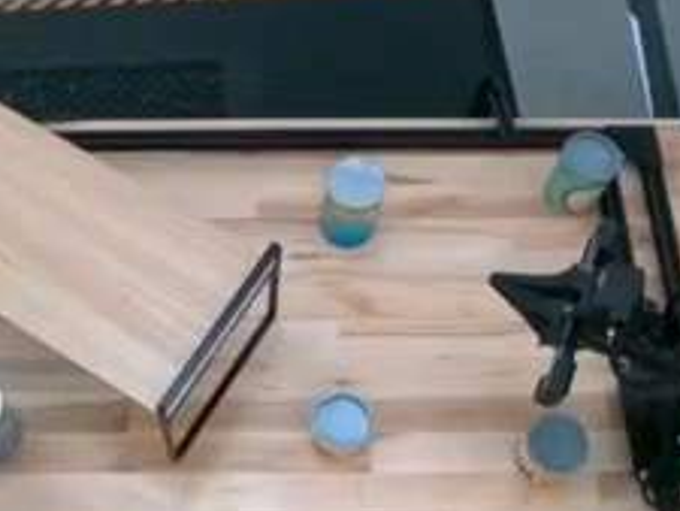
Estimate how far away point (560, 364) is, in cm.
85.0
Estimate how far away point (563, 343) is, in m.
0.880
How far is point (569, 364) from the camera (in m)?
0.850
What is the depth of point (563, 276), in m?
0.892
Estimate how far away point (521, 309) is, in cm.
91.1
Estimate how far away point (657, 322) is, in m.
0.864
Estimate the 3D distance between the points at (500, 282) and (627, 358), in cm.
13.1
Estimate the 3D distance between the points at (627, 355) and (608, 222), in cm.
12.6
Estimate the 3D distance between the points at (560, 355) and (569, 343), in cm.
2.5
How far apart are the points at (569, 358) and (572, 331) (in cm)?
3.6
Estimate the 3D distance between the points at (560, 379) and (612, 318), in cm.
7.1
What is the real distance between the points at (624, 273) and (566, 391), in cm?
11.4
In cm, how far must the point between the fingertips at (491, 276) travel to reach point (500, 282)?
1.3
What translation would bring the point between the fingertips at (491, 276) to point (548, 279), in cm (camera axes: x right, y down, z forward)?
4.9, 0.3, -1.8
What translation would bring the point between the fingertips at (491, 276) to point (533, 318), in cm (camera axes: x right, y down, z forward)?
3.8, 4.0, -0.7
